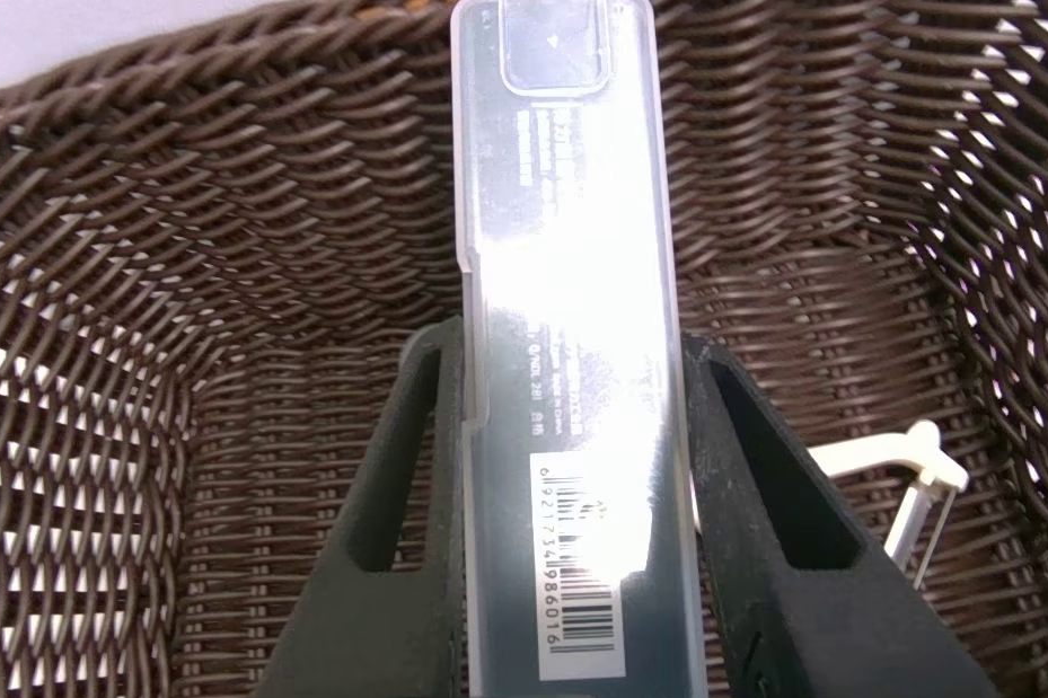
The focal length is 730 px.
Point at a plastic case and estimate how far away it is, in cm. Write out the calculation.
Pixel: (583, 597)
Opposite edges: (468, 370), (679, 362)
Apparent size = √((679 - 468)² + (370 - 362)²) = 211 px
True size ≈ 4.5 cm
Depth = focal length · true size / apparent size = 730 · 4.5 / 211 = 15.6 cm
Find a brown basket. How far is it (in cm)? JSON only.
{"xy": [137, 266], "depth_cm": 21.5}
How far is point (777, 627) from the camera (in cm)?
10.3
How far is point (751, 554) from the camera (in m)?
0.12
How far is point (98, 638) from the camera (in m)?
0.20
